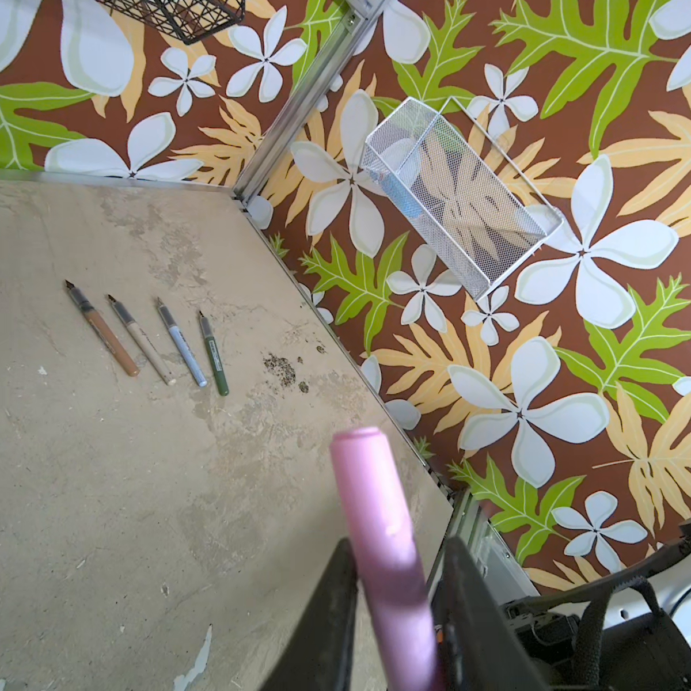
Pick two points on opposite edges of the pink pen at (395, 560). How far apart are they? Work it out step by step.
Physical size ≈ 1.3 cm
Edges: (357, 569), (418, 555)
Apparent size = √((418 - 357)² + (569 - 555)²) = 63 px
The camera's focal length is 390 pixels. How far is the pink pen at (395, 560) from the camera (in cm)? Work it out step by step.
Depth = focal length · physical size / apparent size = 390 · 1.3 / 63 = 8.0 cm
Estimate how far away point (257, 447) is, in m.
0.491
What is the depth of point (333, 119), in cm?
70.7
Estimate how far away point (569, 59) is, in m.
0.539
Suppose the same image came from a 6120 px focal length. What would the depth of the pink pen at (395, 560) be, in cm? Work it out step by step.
Depth = focal length · physical size / apparent size = 6120 · 1.3 / 63 = 126.3 cm
